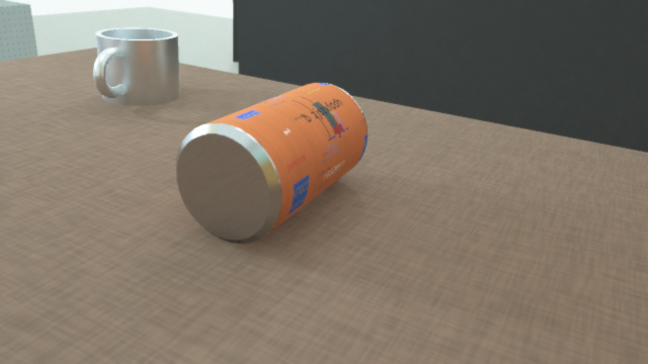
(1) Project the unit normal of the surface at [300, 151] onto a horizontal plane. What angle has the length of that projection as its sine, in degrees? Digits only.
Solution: 59
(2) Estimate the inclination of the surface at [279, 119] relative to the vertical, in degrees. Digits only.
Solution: 67
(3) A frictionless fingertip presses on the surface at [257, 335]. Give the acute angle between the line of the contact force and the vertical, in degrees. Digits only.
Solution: 0
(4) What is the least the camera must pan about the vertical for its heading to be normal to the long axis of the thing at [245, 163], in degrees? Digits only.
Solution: 64
